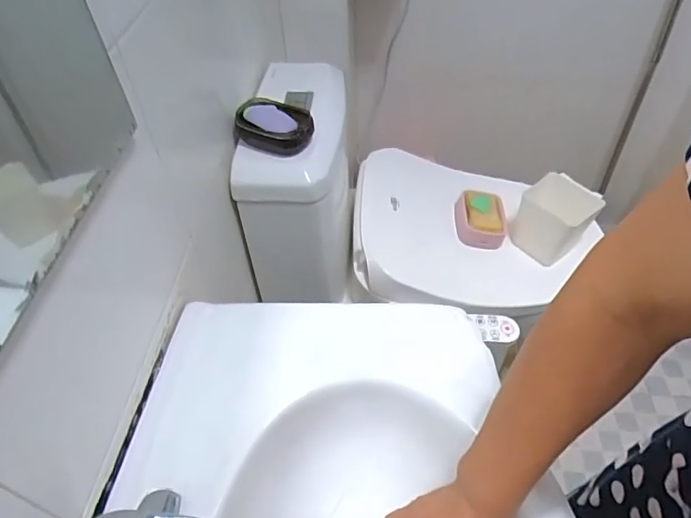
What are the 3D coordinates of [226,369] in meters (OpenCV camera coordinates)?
(-0.129, 0.119, 0.540)

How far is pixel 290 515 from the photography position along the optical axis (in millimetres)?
506

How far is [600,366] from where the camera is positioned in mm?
333

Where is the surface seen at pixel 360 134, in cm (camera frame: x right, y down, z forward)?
(4.6, -39.0, 156.2)

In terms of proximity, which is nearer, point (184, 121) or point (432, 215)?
point (184, 121)

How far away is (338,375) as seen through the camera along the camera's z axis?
52.0 centimetres

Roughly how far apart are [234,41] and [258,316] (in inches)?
33.46

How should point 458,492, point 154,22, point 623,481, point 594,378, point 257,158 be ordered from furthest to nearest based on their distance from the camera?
point 154,22, point 257,158, point 623,481, point 458,492, point 594,378

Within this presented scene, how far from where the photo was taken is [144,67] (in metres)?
1.172

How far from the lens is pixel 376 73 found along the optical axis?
1.393 metres

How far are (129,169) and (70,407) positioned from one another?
12.84 inches

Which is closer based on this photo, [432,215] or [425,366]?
[425,366]

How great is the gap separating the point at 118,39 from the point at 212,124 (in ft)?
1.697

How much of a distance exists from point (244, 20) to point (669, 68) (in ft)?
3.481

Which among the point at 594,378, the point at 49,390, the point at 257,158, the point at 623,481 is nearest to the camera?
the point at 594,378

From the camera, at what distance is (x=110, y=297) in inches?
25.12

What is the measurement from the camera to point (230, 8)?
1075 mm

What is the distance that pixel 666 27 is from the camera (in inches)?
47.35

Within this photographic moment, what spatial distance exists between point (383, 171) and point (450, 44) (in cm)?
55.0

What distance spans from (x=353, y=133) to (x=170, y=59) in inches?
22.94

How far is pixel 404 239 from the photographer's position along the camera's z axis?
95.1cm

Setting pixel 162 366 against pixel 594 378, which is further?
pixel 162 366

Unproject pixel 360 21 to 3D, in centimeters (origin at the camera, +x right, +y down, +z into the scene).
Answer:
(3.5, -56.8, 119.5)
